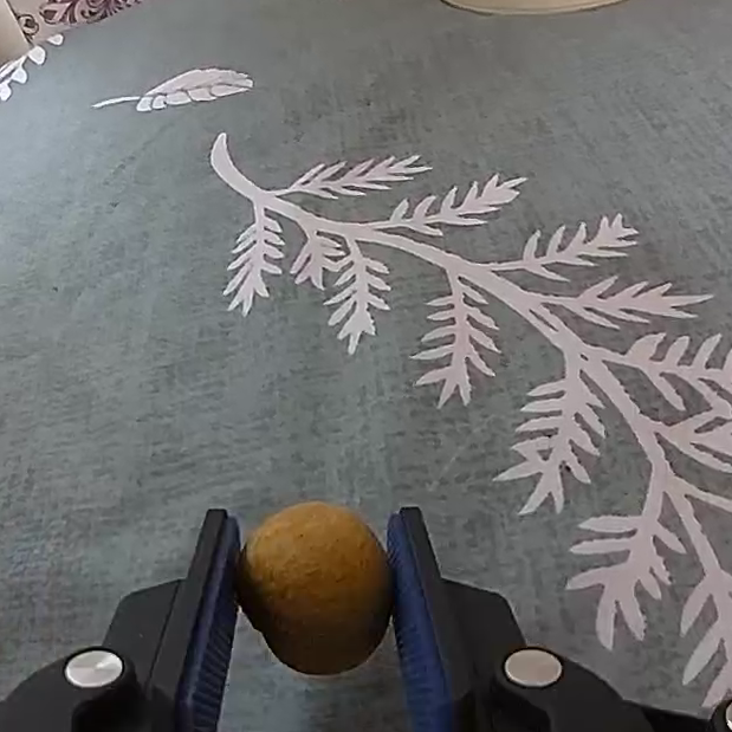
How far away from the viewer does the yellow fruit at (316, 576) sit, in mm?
Approximately 107 millimeters.
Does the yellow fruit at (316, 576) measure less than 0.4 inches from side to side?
No
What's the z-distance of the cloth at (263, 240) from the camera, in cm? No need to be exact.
23 centimeters or so.
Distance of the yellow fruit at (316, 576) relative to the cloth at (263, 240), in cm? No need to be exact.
Roughly 14 centimeters in a straight line.
